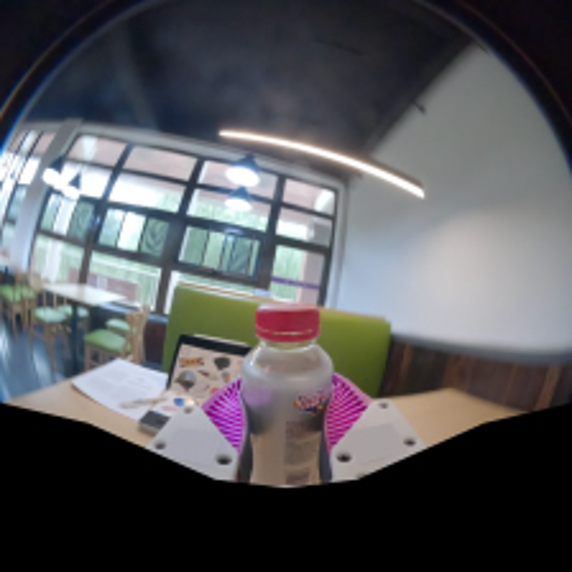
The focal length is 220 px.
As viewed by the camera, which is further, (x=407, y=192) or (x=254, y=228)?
(x=254, y=228)

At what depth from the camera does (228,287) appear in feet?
9.66

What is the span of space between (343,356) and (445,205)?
1.27 m

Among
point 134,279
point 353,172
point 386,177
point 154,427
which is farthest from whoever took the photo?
point 353,172

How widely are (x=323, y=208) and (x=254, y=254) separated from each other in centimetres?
131.3

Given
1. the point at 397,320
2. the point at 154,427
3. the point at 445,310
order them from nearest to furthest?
the point at 154,427, the point at 445,310, the point at 397,320

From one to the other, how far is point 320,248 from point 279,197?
0.98m

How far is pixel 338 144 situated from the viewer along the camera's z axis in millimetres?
2727

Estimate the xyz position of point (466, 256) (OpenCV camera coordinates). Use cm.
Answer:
(108.7, -17.1, 101.7)

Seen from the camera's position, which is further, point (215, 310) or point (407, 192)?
point (407, 192)

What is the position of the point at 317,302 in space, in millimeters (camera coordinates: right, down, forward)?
(448, 262, 3261)

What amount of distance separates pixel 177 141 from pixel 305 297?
10.162 feet

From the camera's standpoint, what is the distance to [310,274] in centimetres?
325.3

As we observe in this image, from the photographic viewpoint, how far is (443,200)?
1240 mm

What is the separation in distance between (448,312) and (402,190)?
1265 mm

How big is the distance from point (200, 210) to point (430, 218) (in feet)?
9.23

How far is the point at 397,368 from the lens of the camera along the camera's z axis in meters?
1.16

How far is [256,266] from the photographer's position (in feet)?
10.02

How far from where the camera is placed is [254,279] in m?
3.02

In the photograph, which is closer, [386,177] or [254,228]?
[386,177]

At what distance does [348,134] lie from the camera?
248.1cm

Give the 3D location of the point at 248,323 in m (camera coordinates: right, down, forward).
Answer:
(-0.201, 0.200, 1.144)

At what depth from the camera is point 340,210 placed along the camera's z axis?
3.21 metres
